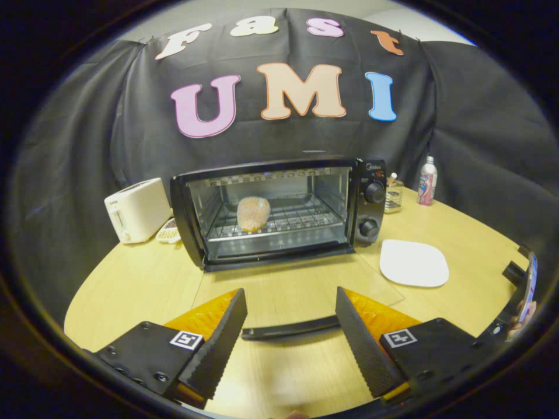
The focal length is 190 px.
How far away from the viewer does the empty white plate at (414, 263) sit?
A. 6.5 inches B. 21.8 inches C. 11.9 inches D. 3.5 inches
C.
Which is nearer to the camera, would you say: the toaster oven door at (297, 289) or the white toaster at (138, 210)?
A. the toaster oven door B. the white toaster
A.
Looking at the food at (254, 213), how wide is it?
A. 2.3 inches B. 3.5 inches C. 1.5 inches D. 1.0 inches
A.
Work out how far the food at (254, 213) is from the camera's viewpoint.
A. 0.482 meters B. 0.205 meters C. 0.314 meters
C.
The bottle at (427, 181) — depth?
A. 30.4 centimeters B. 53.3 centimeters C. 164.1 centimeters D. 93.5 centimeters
B.
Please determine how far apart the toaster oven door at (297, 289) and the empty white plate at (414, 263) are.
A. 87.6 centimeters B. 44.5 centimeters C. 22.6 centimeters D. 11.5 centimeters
C.
